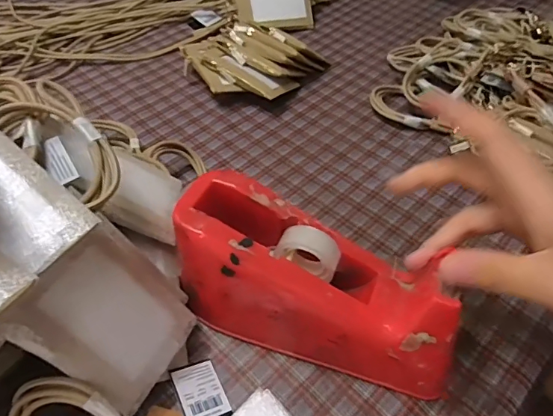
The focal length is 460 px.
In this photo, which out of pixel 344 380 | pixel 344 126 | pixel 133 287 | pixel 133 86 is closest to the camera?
pixel 133 287

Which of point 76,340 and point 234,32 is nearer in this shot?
point 76,340

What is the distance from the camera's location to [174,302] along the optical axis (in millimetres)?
316

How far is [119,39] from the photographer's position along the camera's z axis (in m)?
0.652

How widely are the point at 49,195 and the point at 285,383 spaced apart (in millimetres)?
199

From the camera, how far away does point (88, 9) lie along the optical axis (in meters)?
0.695

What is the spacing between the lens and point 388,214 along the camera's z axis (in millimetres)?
430

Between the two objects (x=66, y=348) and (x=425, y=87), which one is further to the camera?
(x=425, y=87)

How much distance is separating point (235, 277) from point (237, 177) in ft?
0.233

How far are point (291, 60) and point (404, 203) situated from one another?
23.0 cm

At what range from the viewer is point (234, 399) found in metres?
0.317

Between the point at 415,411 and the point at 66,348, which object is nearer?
the point at 66,348

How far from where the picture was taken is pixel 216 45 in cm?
55.8

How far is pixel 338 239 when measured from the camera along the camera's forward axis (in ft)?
1.053

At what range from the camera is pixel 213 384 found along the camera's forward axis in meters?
0.322

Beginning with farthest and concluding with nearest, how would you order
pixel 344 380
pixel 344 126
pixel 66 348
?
pixel 344 126, pixel 344 380, pixel 66 348

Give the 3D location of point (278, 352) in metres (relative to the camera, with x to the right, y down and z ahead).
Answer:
(0.001, 0.107, 0.338)

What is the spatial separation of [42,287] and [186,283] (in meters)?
0.105

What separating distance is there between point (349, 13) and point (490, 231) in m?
0.532

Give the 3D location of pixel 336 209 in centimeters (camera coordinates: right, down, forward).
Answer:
(5.8, 0.2, 43.6)

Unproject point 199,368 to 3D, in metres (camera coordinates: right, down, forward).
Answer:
(-0.056, 0.115, 0.328)

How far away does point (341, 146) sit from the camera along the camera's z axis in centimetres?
49.9

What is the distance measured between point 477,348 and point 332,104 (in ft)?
1.061
